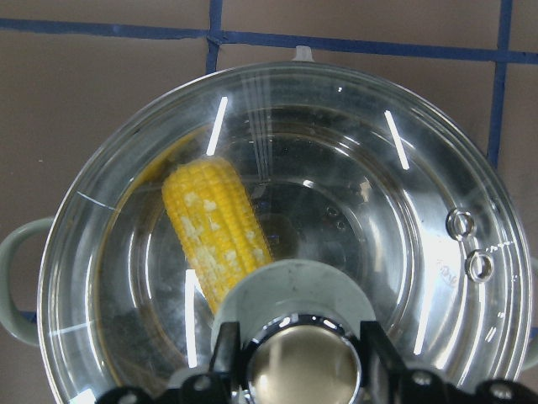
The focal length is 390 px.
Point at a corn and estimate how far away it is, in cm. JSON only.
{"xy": [215, 225], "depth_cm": 22.6}
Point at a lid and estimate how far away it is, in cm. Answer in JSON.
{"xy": [365, 184], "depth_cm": 26.9}
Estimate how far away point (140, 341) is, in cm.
22.7
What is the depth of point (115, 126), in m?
0.31
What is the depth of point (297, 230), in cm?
29.6
